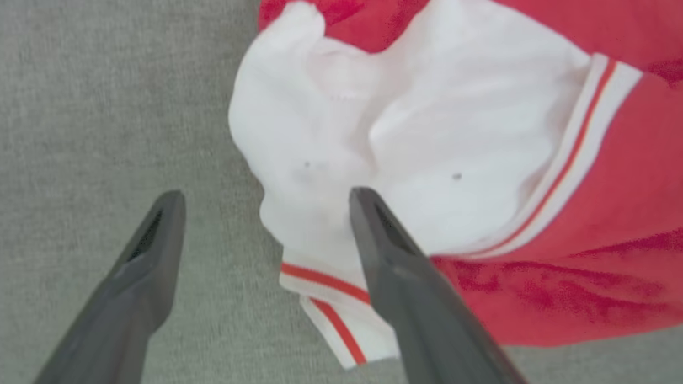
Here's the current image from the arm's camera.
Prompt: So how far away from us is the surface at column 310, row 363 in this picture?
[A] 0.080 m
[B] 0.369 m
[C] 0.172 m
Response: C

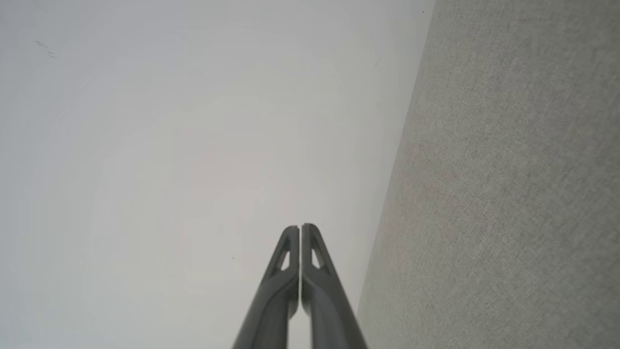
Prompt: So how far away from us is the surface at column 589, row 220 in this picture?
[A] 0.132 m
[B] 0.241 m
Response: A

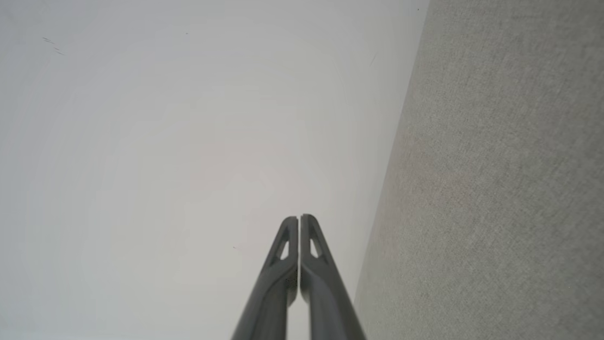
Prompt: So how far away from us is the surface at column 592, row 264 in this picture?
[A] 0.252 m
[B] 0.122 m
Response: B

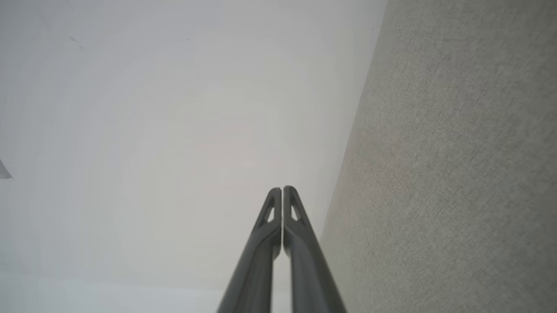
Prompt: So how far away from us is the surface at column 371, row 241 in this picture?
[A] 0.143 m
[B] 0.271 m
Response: B

